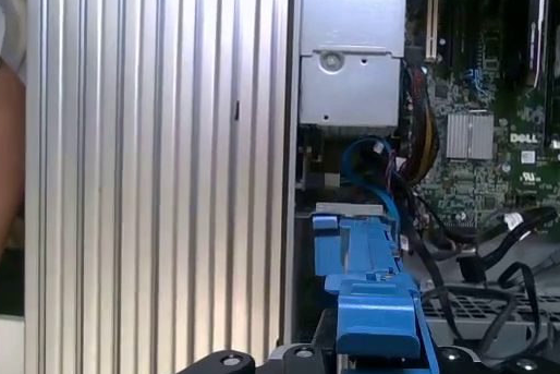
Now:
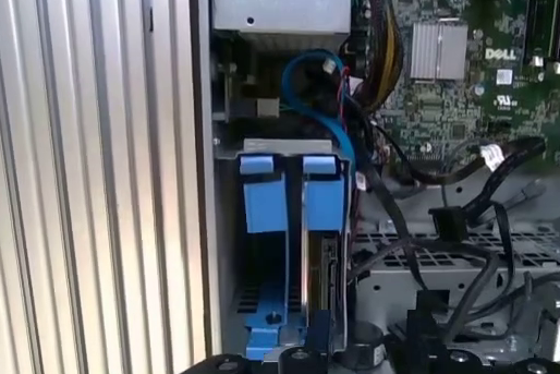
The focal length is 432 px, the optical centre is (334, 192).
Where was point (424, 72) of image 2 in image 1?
[457, 153]
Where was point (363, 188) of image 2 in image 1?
[406, 248]
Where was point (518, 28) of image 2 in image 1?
[537, 117]
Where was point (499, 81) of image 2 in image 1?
[524, 160]
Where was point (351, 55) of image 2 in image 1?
[396, 139]
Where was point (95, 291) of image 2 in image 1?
[171, 333]
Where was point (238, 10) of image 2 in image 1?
[317, 110]
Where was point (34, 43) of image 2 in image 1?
[148, 128]
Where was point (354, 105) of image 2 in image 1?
[399, 179]
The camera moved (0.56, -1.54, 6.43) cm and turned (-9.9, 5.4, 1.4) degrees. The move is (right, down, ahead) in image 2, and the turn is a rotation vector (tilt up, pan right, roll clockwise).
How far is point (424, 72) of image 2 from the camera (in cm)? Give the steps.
In image 1: (457, 153)
Lens distortion: small
Corrected for the turn = (457, 153) rotated by (9.9, -5.4, -1.4) degrees = (415, 75)
Parallax in x = 415 - 424 = -9 px, too small to triangulate
Depth by eye ~ 34.3 cm
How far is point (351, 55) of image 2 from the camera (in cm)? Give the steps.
In image 1: (396, 139)
Lens distortion: small
Corrected for the turn = (396, 139) rotated by (9.9, -5.4, -1.4) degrees = (354, 61)
Parallax in y = 61 - 55 = 6 px, too small to triangulate
Depth by eye ~ 33.0 cm
